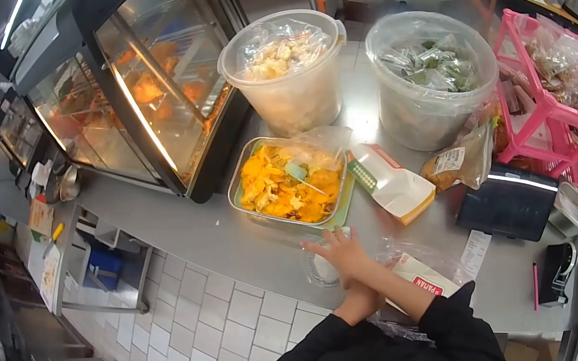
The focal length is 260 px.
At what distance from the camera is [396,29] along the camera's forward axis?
500 millimetres

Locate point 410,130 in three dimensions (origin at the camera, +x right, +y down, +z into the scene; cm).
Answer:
(27.8, -11.8, 54.9)

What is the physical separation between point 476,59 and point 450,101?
16.6 cm

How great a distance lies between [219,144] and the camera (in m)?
0.724

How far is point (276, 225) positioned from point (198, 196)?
0.706 ft

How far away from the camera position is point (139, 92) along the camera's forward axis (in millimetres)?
505

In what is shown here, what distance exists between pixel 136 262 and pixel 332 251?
1469 mm

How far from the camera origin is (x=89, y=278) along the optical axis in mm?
1192

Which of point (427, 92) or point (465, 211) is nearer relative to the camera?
point (427, 92)

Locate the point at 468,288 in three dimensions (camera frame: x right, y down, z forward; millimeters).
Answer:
(293, 179, 330)

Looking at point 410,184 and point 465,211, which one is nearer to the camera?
point 465,211

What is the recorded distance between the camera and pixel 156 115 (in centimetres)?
67.0

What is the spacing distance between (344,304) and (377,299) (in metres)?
0.062

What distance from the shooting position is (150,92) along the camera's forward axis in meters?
0.503

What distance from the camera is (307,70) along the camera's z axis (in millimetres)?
505

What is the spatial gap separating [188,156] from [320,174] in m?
0.341

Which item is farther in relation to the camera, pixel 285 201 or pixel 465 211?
pixel 285 201

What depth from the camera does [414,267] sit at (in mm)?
465

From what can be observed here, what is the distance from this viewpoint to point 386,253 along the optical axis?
462 mm

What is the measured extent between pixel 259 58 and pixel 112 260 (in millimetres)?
1565

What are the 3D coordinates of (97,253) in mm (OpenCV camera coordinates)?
(-1266, 451, 1321)
